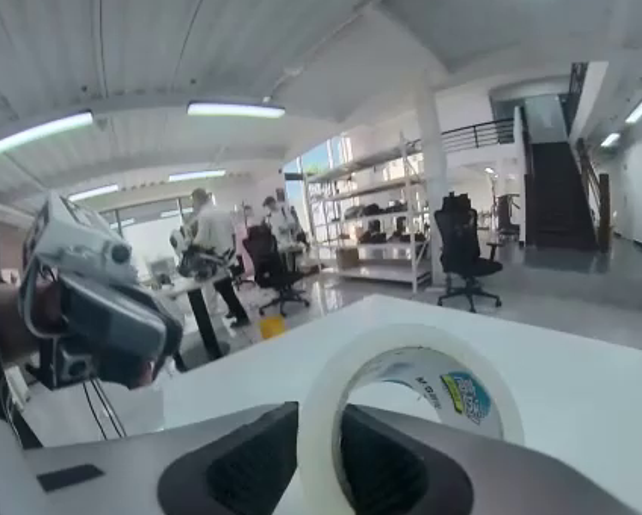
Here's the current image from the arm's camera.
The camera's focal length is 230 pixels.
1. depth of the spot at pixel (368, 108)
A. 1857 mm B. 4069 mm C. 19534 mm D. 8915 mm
A. 1857 mm
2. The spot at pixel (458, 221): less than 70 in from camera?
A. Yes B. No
A. Yes
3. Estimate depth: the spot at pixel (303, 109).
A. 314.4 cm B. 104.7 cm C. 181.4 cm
C. 181.4 cm
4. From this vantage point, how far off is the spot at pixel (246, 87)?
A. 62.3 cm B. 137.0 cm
B. 137.0 cm
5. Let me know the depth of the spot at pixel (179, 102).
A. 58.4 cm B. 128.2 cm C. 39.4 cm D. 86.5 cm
B. 128.2 cm
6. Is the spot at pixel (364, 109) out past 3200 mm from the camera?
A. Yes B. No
B. No
